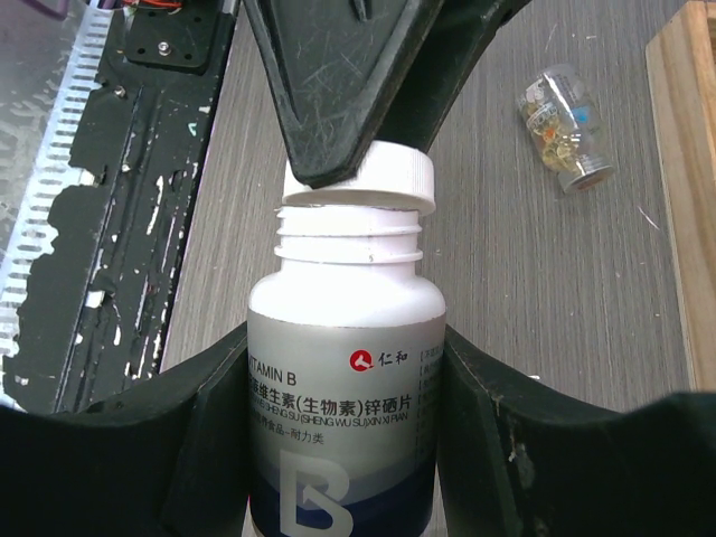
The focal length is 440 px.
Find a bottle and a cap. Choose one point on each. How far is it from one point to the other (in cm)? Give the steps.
Bottle: pixel (347, 327), depth: about 9.0 cm
Cap: pixel (394, 178), depth: about 9.7 cm
Gap in the image plane: about 3.4 cm
Depth gap = 9.7 - 9.0 = 0.7 cm
Straight-line distance = sqrt(gap in the image plane^2 + depth gap^2) = sqrt(3.4^2 + 0.7^2) = 3.5 cm
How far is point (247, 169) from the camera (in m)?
0.356
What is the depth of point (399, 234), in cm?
9.9
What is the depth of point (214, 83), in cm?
37.5
